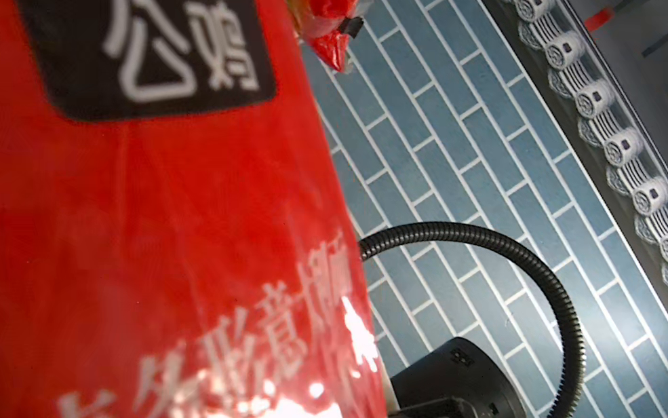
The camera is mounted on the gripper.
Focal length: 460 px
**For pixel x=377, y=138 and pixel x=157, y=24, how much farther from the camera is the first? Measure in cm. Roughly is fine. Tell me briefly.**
Roughly 66 cm farther from the camera.

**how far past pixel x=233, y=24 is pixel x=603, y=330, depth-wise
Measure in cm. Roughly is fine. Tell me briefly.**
About 70 cm further away.

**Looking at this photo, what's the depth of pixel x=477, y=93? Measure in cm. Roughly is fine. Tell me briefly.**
Approximately 76 cm.

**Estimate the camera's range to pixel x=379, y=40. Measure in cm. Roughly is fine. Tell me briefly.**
Roughly 73 cm.

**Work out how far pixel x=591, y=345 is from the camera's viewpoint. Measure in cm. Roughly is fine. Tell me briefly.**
77 cm from the camera.

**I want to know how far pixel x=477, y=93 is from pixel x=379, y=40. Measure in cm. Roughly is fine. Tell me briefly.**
That's roughly 16 cm.

